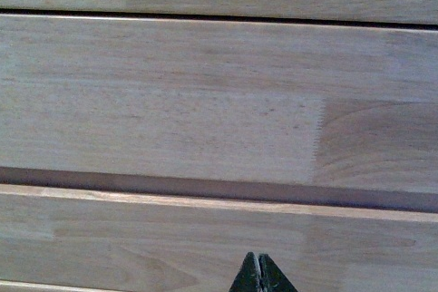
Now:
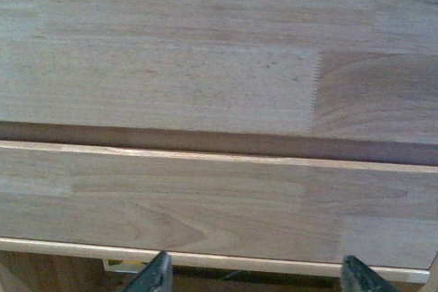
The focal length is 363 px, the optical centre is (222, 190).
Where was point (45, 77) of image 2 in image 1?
[20, 121]
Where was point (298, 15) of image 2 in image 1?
[300, 61]
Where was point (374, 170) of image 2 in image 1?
[380, 220]
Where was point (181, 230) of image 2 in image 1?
[173, 275]
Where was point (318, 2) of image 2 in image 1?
[322, 47]
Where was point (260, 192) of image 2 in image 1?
[257, 240]
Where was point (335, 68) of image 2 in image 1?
[340, 116]
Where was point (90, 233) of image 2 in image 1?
[75, 276]
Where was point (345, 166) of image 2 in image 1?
[349, 214]
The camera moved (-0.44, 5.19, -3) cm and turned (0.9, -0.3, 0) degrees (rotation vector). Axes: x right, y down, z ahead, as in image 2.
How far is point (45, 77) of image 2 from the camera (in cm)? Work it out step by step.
Same point in image 1: (20, 121)
Lens distortion: small
Without the rotation = (20, 121) rotated by (-0.9, 0.3, 0) degrees = (23, 127)
Parallax in y = 127 - 77 = 50 px
Pixels from centre = 127 - 190 = -63 px
Depth = (focal length * move down - pixels from centre * move ahead) / parallax = (363 * 5.19 - (-63) * (-3)) / 50 = (1883.97 - 189) / 50 = 1694.97 / 50 = 33.9 cm
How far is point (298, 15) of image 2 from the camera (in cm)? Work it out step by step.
Same point in image 1: (300, 61)
Lens distortion: small
Without the rotation = (300, 61) rotated by (-0.9, 0.3, 0) degrees = (302, 67)
Parallax in y = 67 - 15 = 52 px
Pixels from centre = 67 - 190 = -123 px
Depth = (focal length * move down - pixels from centre * move ahead) / parallax = (363 * 5.19 - (-123) * (-3)) / 52 = (1883.97 - 369) / 52 = 1514.97 / 52 = 29.1 cm
